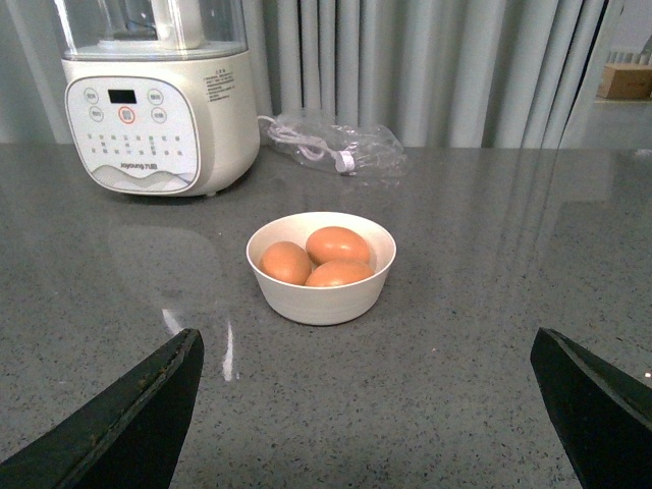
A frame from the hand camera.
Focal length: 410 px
Determine the vector, in metres, from the camera's origin to the top egg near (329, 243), with components along x right, y forward, z up.
Answer:
(0.002, 0.344, 0.005)
